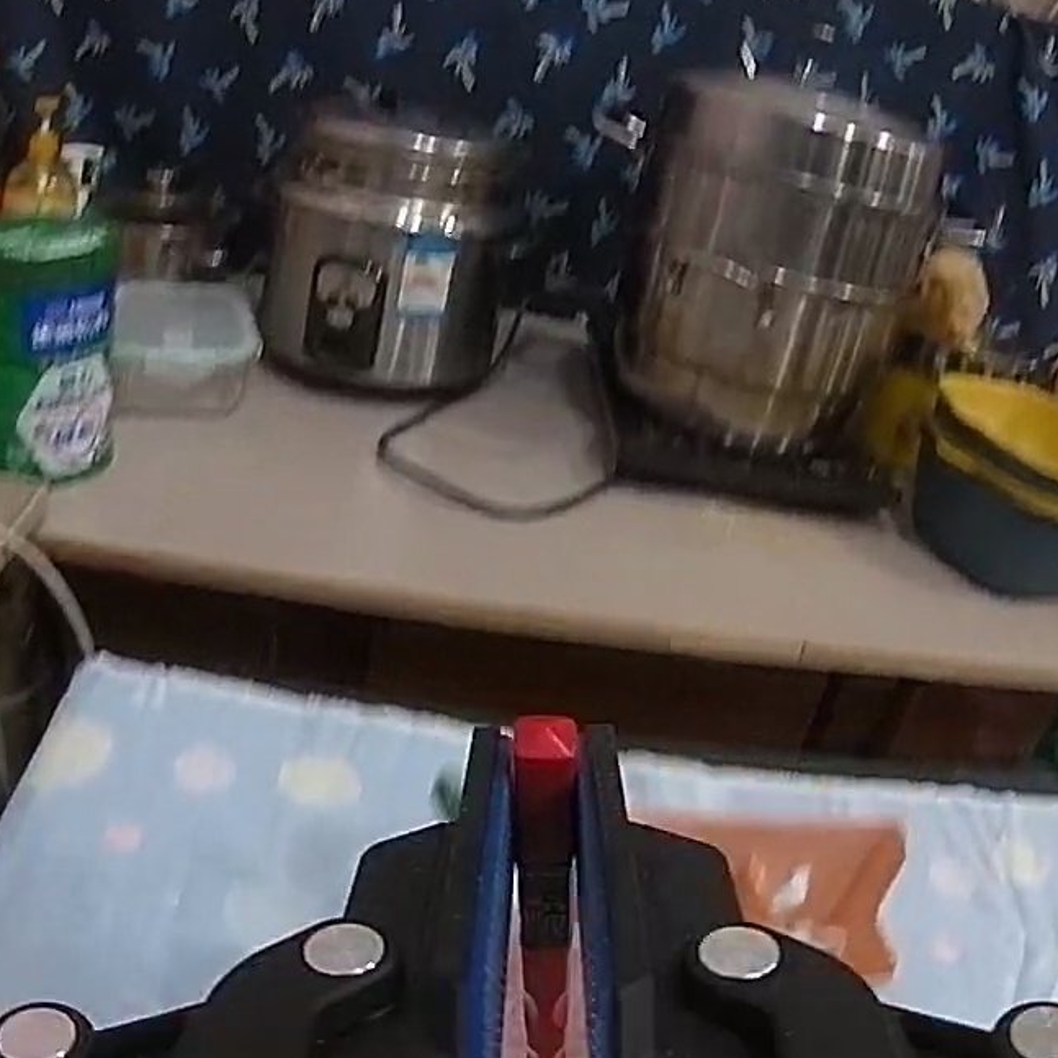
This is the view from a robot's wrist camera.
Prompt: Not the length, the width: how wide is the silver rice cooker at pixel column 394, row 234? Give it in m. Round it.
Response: 0.22

